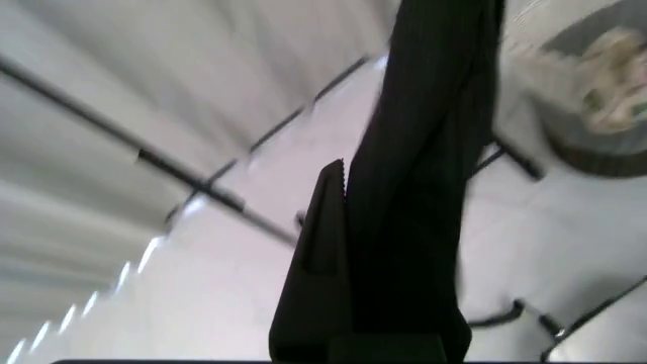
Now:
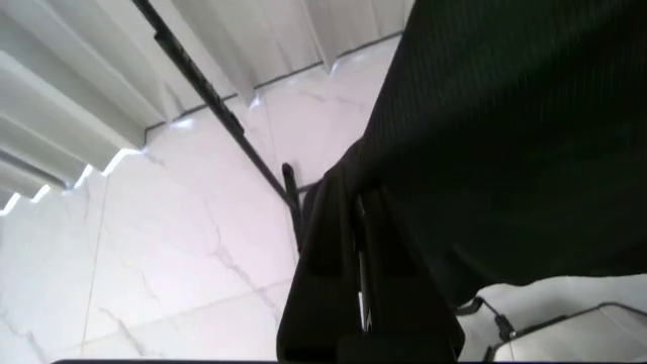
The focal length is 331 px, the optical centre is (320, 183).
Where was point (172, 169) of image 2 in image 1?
[196, 247]
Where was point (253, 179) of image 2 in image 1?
[270, 237]
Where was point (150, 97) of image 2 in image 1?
[160, 188]
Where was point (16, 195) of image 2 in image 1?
[67, 310]
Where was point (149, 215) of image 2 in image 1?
[185, 298]
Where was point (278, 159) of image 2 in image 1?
[288, 214]
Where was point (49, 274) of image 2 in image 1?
out of view
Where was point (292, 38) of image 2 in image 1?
[271, 97]
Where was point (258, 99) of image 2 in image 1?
[255, 161]
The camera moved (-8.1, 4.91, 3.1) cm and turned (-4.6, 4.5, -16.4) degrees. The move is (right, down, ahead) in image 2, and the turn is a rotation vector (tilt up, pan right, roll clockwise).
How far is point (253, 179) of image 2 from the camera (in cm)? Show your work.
In image 1: (270, 237)
Lens distortion: small
With the camera's turn undone = (270, 237) rotated by (4.6, -4.5, 16.4) degrees = (234, 191)
Shift in x = 234 - 253 = -19 px
Pixels from centre = 234 - 320 = -86 px
Depth = (focal length * move right - pixels from centre * move ahead) / shift = (331 * (-8.1) - (-86) * 3.1) / (-19) = (-2681.1 - (-266.6)) / (-19) = -2414.5 / (-19) = 127.1 cm
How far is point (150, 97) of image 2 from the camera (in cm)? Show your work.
In image 1: (160, 188)
Lens distortion: small
With the camera's turn undone = (160, 188) rotated by (4.6, -4.5, 16.4) degrees = (135, 110)
Shift in x = 135 - 150 = -15 px
Pixels from centre = 135 - 320 = -185 px
Depth = (focal length * move right - pixels from centre * move ahead) / shift = (331 * (-8.1) - (-185) * 3.1) / (-15) = (-2681.1 - (-573.5)) / (-15) = -2107.6 / (-15) = 140.5 cm
